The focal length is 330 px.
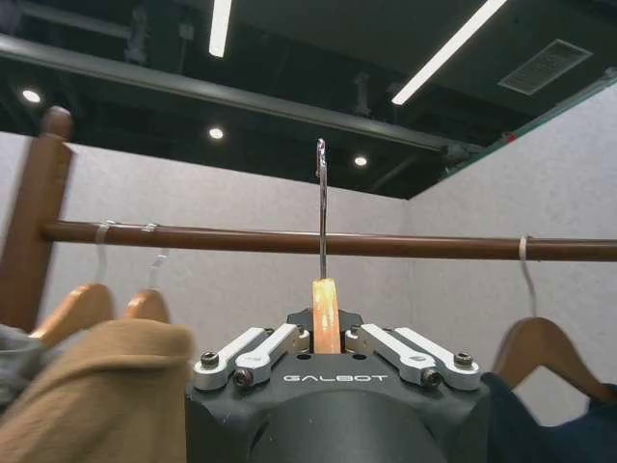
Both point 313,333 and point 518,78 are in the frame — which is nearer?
point 313,333

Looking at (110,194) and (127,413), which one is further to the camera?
(110,194)

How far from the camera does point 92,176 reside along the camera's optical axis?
1826 mm

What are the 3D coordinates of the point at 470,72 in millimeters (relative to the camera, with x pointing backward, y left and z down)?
(-3486, -1740, -1681)

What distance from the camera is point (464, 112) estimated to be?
419.4cm

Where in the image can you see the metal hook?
(322, 202)

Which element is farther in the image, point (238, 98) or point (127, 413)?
point (238, 98)

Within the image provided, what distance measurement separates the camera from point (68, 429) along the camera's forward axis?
22.2cm

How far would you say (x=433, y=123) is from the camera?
14.156 ft

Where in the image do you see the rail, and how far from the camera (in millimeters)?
(192, 237), 387 millimeters

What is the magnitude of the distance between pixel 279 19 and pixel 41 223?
3162 millimetres

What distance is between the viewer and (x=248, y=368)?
0.385 feet

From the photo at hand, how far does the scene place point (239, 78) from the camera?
3871 mm

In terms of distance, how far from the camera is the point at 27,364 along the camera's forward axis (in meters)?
0.265

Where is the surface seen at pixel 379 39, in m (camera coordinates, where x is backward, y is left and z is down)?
(-3.069, -0.675, -1.791)

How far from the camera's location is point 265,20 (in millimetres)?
2942

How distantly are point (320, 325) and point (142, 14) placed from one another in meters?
3.873

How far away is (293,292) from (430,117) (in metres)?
3.477

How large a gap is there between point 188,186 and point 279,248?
1.799 m
